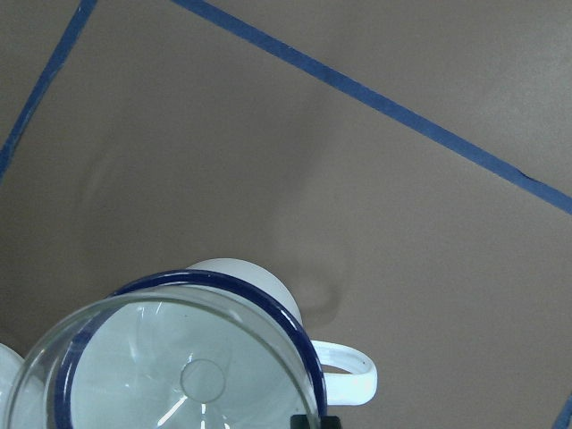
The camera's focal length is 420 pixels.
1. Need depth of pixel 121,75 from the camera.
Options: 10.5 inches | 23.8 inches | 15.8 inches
10.5 inches
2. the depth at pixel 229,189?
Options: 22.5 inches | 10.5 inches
10.5 inches
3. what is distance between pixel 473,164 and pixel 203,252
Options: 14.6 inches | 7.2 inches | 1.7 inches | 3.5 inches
7.2 inches
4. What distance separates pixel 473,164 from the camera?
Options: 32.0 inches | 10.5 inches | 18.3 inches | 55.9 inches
10.5 inches
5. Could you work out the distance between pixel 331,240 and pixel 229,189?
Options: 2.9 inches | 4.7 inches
2.9 inches
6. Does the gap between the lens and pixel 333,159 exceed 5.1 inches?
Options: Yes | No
Yes
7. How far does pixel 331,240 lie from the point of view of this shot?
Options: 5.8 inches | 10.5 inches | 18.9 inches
10.5 inches
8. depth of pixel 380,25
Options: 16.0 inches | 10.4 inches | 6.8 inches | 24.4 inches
10.4 inches
